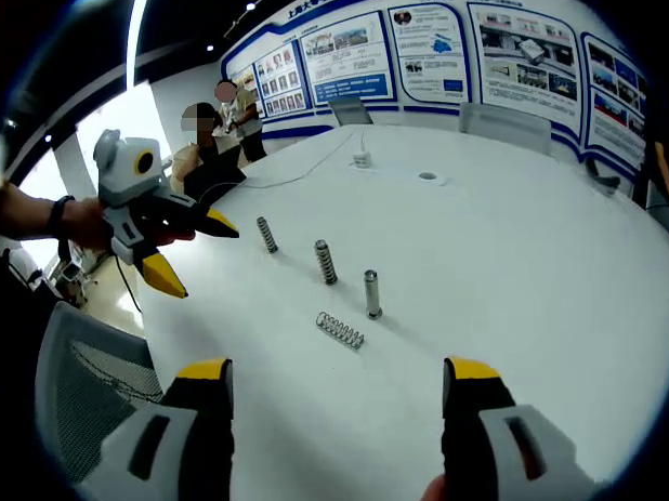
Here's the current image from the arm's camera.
How distant is the surface at [420, 354] from the surface at [300, 338] (millimeters)? Number only.
118
Report the depth value at the surface at [168, 155]. [millimeters] Number only.
3132
Which is more close to camera, the surface at [504, 354] or the surface at [484, 86]?
surface at [504, 354]
Guess how far the surface at [420, 354] is from the lens. [millimeters] Number only.
178
How far does the surface at [271, 136] lie from the point of view of this shot (millimeters)? Number only.
3482
Depth comparison between the surface at [300, 338] and the surface at [425, 107]: which is farther?
surface at [425, 107]
how far apart the surface at [504, 354] and the surface at [484, 86]
[millimeters] Number only.
2093
